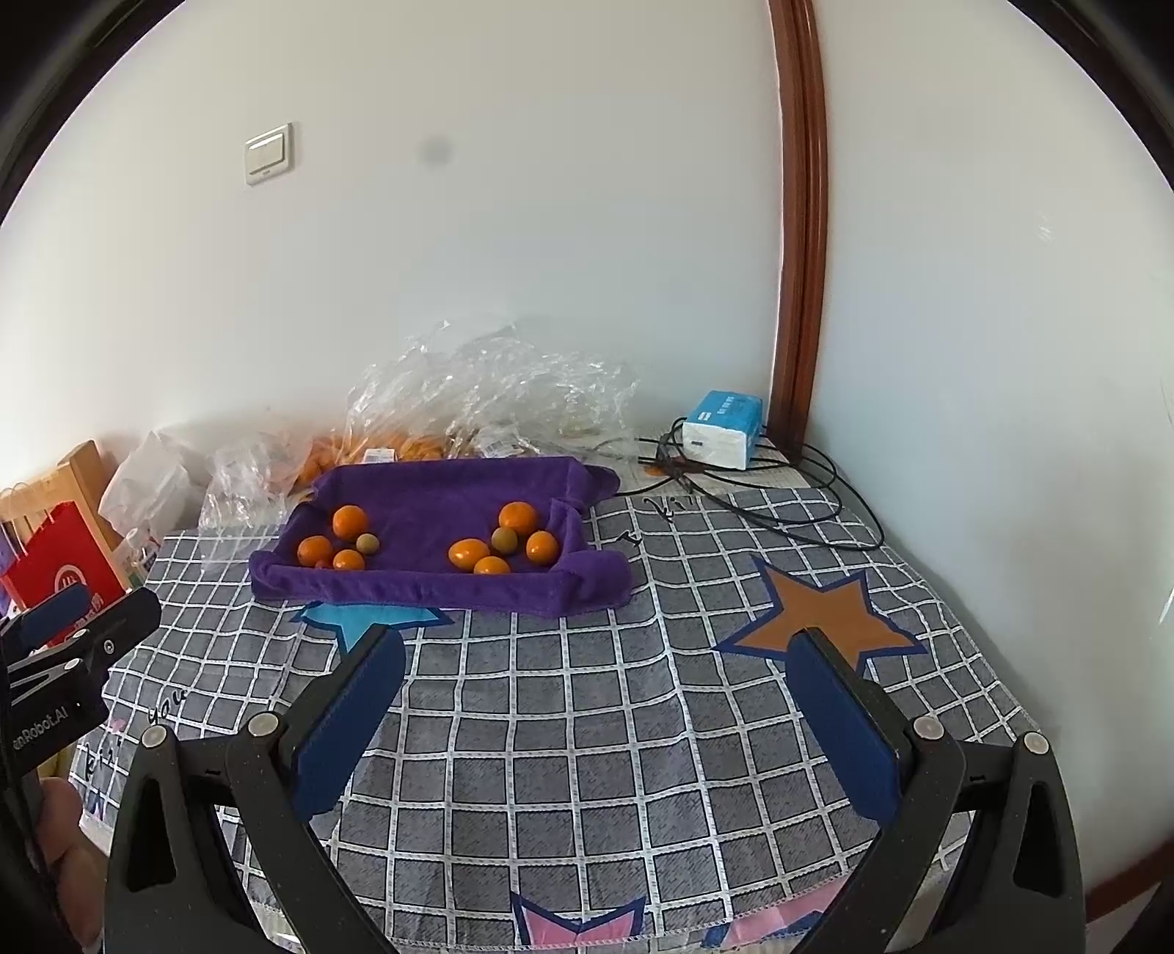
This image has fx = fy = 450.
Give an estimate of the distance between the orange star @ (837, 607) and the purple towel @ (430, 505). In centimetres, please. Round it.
approximately 46 centimetres
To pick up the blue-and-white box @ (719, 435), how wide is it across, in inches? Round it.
approximately 4 inches
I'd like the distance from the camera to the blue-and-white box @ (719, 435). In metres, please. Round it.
approximately 0.57 metres
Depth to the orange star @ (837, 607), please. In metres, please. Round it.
approximately 0.37 metres
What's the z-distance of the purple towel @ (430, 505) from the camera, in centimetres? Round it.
approximately 52 centimetres
